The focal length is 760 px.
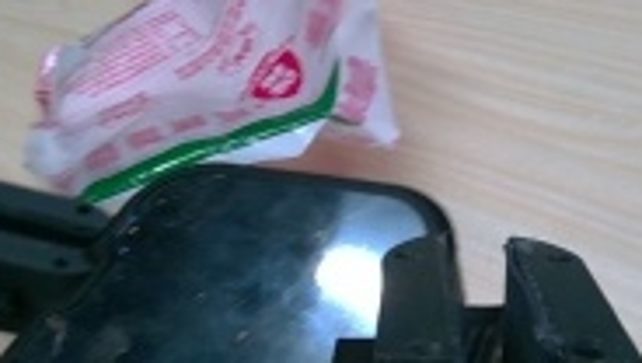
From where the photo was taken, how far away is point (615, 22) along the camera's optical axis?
31.2 cm

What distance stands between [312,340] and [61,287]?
6.7 cm

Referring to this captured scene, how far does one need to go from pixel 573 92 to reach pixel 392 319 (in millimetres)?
231

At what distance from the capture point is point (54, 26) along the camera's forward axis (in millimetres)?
446

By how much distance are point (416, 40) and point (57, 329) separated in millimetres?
237

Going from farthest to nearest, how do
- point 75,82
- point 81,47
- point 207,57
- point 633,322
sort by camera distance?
1. point 81,47
2. point 75,82
3. point 207,57
4. point 633,322

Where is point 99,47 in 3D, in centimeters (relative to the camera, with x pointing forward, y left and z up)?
(31.7, 8.6, 5.2)

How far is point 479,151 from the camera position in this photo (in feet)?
0.907

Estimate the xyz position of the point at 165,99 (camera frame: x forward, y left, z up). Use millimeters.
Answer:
(270, 52, 27)

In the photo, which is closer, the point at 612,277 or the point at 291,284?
the point at 291,284

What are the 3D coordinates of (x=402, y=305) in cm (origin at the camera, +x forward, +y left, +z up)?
(8.2, -0.9, -1.4)

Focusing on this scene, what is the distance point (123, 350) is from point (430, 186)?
16.2 centimetres

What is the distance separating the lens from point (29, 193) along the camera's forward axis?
6.93 inches

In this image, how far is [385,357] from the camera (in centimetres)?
7.2

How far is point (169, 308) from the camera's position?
13.1cm

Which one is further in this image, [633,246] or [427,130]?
[427,130]

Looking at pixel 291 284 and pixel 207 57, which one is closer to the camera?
pixel 291 284

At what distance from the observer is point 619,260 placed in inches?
8.77

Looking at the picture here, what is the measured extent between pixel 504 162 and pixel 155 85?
0.128 m

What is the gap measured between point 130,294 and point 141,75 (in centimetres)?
16.5

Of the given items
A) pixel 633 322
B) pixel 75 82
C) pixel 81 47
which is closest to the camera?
pixel 633 322

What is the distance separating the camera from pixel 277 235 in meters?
0.139

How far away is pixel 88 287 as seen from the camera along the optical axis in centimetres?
14.8
